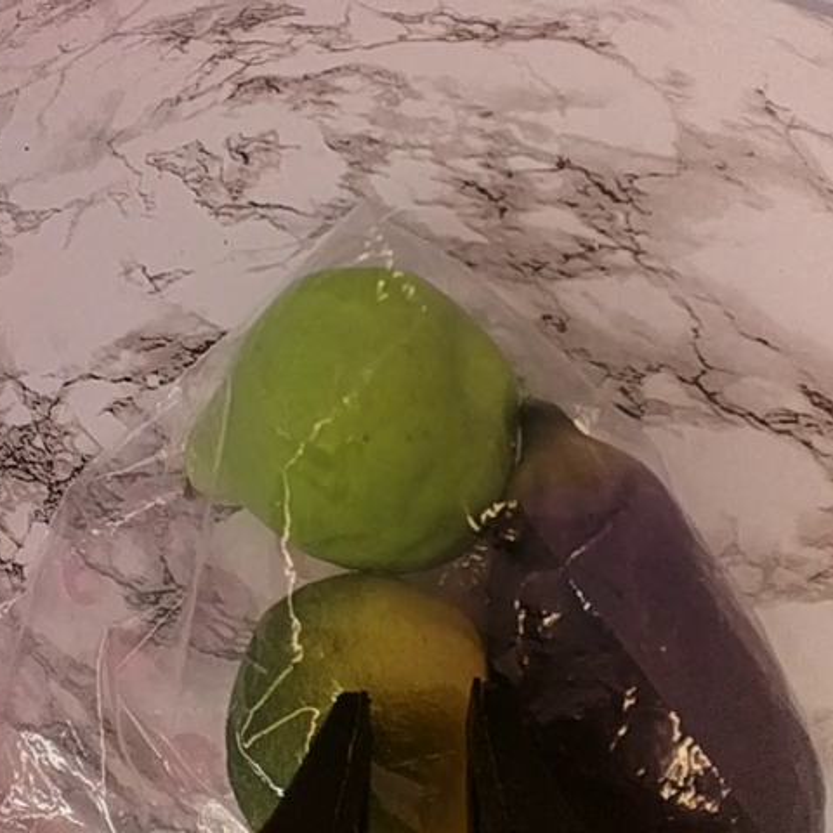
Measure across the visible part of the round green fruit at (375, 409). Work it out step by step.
True size ≈ 5.9 cm
Opposite edges: (298, 546), (442, 294)
Size in pixels = √((442 - 298)² + (546 - 294)²) = 290 px
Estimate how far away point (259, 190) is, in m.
0.213
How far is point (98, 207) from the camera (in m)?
0.232
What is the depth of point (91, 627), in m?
0.185
